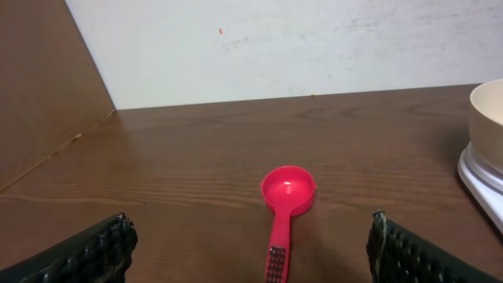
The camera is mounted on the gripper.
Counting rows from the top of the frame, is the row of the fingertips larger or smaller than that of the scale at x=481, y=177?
The row number is larger for the fingertips.
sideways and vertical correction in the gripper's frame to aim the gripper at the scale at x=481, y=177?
You'd move 24.5 centimeters right and 8.2 centimeters down.
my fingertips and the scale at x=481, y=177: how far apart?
I estimate 30.2 centimeters.
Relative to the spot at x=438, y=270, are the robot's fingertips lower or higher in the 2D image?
In the 2D image, the robot's fingertips appear higher than the spot at x=438, y=270.
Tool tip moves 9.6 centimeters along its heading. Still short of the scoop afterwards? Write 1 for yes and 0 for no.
1
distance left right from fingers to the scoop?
4.4 centimeters right or so.
